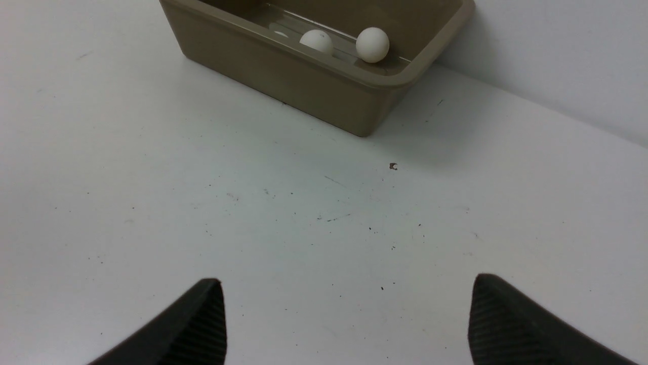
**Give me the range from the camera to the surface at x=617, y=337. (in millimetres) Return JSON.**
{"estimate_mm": 345}

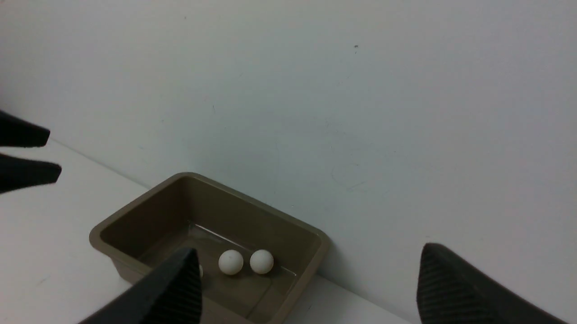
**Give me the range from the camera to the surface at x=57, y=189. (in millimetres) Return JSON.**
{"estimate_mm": 777}

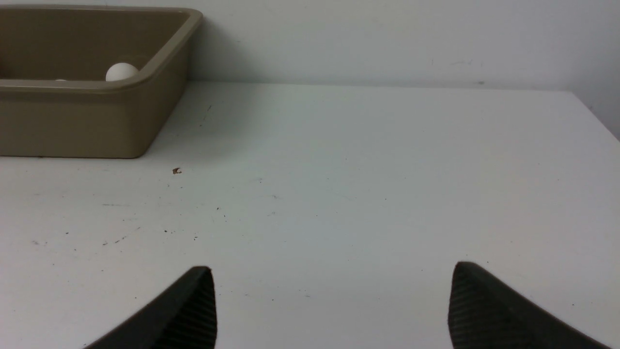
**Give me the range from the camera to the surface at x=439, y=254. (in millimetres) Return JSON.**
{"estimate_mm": 328}

